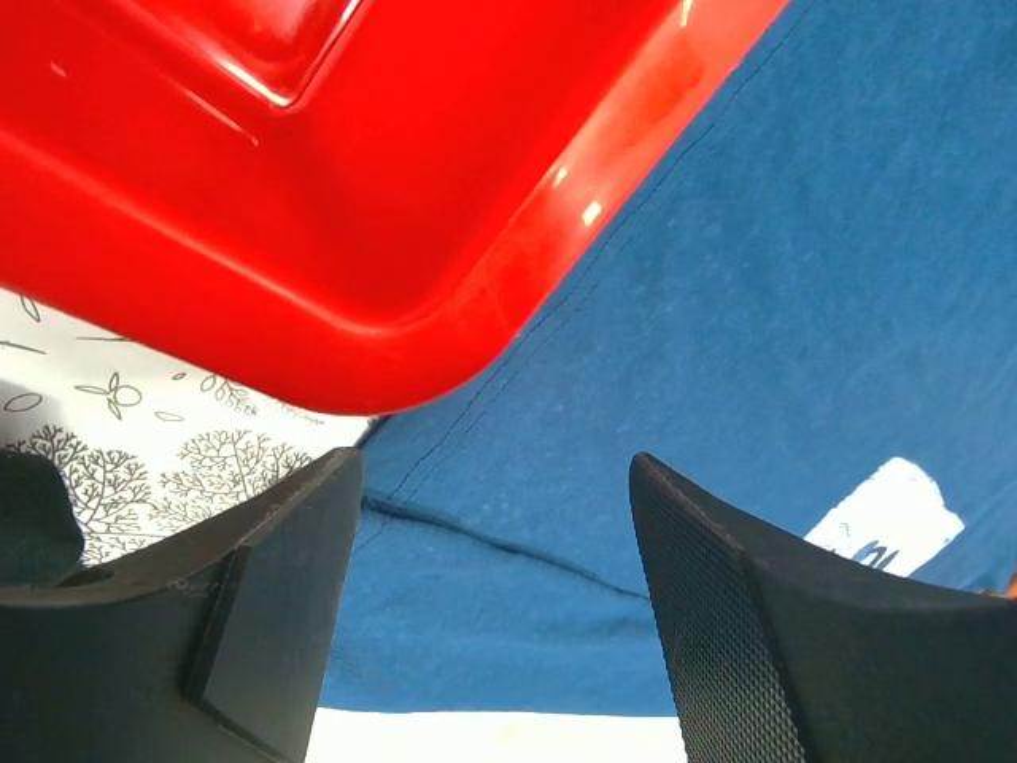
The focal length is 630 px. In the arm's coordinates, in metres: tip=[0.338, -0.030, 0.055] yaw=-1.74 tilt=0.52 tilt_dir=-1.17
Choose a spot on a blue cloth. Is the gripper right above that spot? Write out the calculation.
Blue cloth: pixel (788, 318)
Going straight down, the gripper lands at: (434, 383)
Offset right in the picture ≈ 0.135 m
Offset up in the picture ≈ -0.007 m (measured parallel to the ground, though from here the point appears above the landing spot)
Picture right, in the arm's axes = (cos(yaw), sin(yaw)) = (cos(-1.74), sin(-1.74)) = (-0.168, -0.986)
Picture up, in the arm's axes = (-sin(yaw), cos(yaw)) = (0.986, -0.168)
Move = offset right × picture right + offset up × picture up = 0.135 × (-0.168, -0.986) + (-0.007) × (0.986, -0.168) = (-0.030, -0.132) m
New position = tip + move = (0.338, -0.030) + (-0.030, -0.132) = (0.308, -0.162) m
Length of the move = √((-0.030)² + (-0.132)²) = 0.135 m
Lined up (within 0.02 m)? 0.135 ≥ 0.02, so no
